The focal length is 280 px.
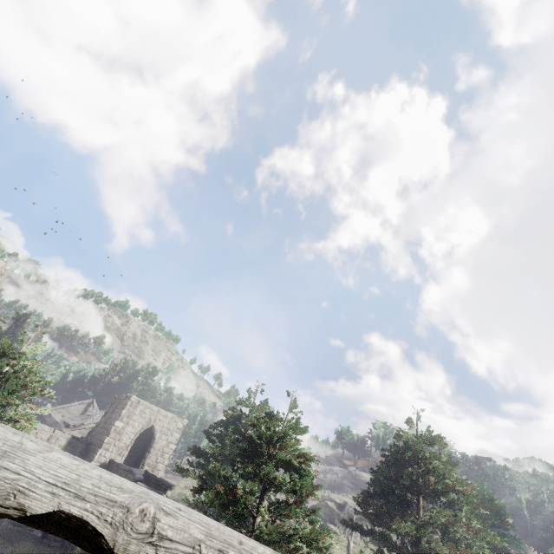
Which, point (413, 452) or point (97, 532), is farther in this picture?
point (413, 452)

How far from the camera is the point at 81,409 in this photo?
135 feet

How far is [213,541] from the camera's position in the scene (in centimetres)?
242

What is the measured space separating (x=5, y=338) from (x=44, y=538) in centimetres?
1615

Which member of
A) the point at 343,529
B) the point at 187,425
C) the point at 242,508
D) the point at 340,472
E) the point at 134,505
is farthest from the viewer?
the point at 340,472

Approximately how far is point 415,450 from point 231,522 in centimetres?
1113

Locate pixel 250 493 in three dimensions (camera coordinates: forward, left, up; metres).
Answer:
(9.21, 0.90, -7.26)

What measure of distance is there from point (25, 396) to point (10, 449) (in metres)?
15.0

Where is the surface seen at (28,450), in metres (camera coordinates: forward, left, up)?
(1.92, 1.72, -1.21)

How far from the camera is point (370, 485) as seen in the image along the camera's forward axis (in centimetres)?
2172

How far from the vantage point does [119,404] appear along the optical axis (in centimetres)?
2500

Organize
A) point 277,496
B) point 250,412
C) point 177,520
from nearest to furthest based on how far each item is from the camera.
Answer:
point 177,520
point 250,412
point 277,496

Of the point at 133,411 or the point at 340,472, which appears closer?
the point at 133,411

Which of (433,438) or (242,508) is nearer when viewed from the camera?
(242,508)

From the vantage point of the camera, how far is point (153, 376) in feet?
189

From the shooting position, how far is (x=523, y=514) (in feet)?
171

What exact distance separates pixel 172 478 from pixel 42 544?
1509 inches

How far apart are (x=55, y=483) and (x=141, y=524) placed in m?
0.72

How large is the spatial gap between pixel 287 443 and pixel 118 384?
55.9 m

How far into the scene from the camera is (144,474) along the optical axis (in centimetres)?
2315

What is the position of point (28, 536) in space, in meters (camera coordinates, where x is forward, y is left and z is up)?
(18.70, 16.81, -17.60)

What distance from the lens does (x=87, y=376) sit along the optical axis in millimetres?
58329

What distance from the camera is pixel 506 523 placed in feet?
74.8
